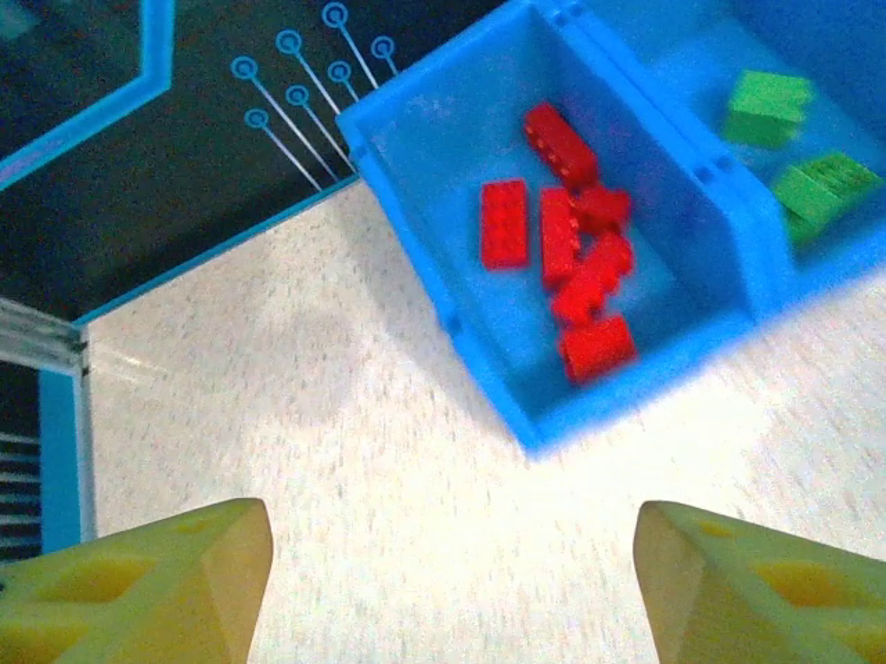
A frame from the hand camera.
(1) A person stands opposite the camera, facing it. Is 'reach right from the red lego at pixel x=503, y=199' the right advice for getting the green lego at pixel x=767, y=104?
Solution: No
(2) Suppose this picture is shown in an ordinary, unmirrored preview. Does the green lego at pixel x=767, y=104 appear on the right or left side of the red lego at pixel x=503, y=199?
Solution: Right
